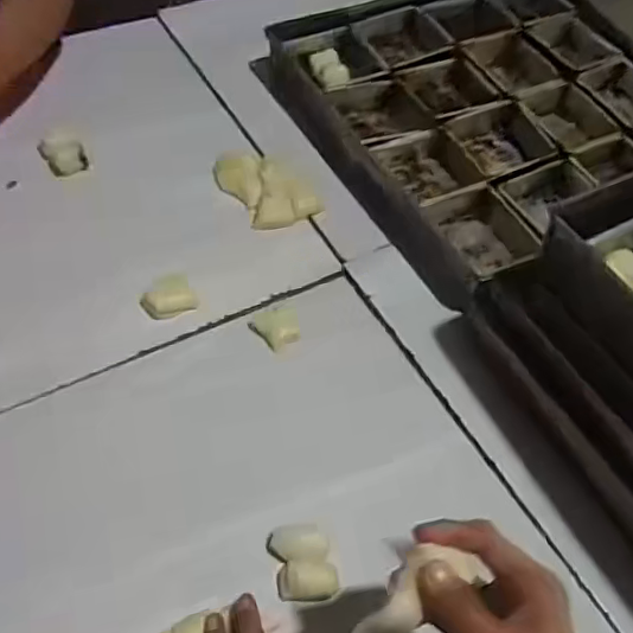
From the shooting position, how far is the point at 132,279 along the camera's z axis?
773 mm

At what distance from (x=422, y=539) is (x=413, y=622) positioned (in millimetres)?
45

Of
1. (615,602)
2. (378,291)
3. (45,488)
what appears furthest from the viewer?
(378,291)

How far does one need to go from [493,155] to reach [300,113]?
249mm

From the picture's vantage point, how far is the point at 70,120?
813 millimetres

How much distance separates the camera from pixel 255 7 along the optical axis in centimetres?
96.1

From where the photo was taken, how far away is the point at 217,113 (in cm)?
82.7

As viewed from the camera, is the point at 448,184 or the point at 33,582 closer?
the point at 33,582

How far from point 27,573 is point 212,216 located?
41.9 cm

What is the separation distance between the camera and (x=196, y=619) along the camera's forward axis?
1.580 ft

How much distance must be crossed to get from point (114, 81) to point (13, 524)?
531mm

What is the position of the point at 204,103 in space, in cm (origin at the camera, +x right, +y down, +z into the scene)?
(-13.5, -25.8, 83.1)

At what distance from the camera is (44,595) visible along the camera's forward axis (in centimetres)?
53.9

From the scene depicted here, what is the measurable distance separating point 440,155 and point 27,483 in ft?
1.84

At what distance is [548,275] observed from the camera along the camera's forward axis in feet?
1.76

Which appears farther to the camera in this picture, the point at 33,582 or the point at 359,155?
the point at 359,155

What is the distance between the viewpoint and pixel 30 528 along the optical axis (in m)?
0.56

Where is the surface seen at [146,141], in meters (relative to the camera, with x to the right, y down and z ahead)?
(-0.201, -0.207, 0.812)

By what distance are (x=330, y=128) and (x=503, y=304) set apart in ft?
1.06

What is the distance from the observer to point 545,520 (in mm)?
556

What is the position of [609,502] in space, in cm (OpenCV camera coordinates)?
(25.2, 15.9, 54.8)

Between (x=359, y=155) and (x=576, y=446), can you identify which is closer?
(x=576, y=446)

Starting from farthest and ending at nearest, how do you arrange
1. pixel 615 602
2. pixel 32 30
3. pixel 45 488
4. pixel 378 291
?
pixel 32 30, pixel 378 291, pixel 45 488, pixel 615 602
